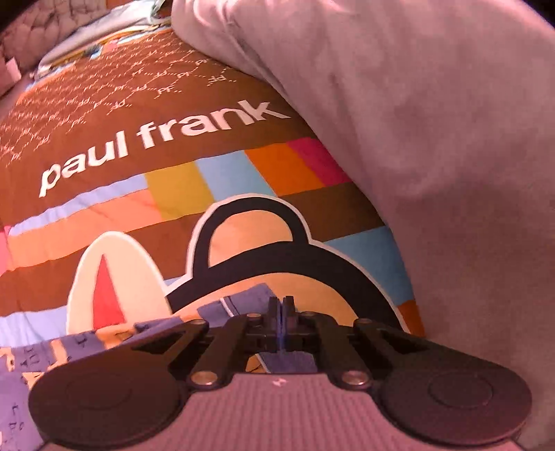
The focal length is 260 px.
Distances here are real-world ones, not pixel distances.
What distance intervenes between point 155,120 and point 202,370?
0.392 metres

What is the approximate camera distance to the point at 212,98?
36.1cm

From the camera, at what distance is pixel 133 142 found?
0.308 metres

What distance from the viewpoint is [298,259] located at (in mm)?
235

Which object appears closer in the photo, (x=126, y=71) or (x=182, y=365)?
(x=182, y=365)

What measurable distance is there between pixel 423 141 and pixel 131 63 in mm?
734

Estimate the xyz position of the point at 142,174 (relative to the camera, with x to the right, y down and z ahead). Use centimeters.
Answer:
(-17.0, -8.2, 27.8)

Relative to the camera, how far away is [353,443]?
3.8 cm

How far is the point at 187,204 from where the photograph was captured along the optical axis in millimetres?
258

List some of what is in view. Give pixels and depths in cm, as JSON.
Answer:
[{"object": "printed blanket", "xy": [145, 104], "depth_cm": 36.0}]

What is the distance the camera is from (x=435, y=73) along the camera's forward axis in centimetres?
9.2

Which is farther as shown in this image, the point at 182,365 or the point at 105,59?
the point at 105,59

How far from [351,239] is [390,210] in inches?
3.40

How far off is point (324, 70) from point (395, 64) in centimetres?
8.6

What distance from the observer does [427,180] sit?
0.118 meters

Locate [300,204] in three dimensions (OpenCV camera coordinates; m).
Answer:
(0.020, -0.037, 0.264)

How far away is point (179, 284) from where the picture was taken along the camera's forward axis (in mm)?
215

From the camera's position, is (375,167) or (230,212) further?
(230,212)
